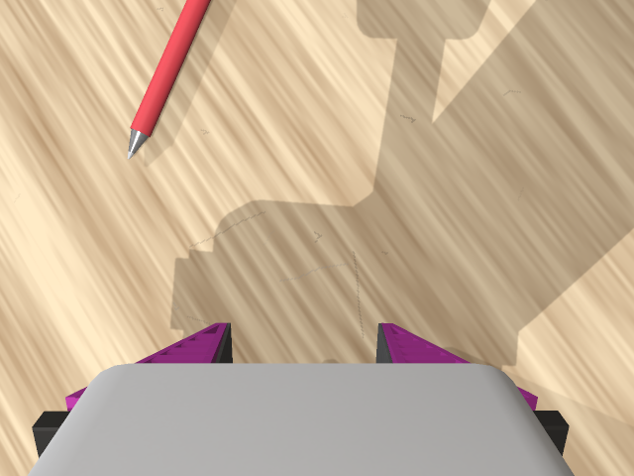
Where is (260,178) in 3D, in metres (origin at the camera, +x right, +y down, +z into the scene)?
(-0.020, -0.021, 0.175)

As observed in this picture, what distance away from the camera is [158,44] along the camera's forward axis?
18.4 cm

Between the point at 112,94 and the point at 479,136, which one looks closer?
the point at 479,136

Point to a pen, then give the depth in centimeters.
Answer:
(166, 72), 17.5 centimeters

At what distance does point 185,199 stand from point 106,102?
0.050 metres

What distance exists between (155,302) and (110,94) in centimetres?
8.1

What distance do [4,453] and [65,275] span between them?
0.069 meters

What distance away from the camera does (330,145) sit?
0.565 feet

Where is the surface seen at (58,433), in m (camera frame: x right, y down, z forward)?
(-0.043, 0.033, 0.081)

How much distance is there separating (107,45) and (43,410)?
0.139 metres

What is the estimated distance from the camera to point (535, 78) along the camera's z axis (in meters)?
0.164

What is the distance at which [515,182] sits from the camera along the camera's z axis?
163mm

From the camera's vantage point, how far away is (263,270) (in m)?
0.172

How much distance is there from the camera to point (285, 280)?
17.1cm

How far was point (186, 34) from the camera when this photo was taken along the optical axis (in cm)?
17.6

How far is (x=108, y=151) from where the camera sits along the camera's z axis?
0.604 feet
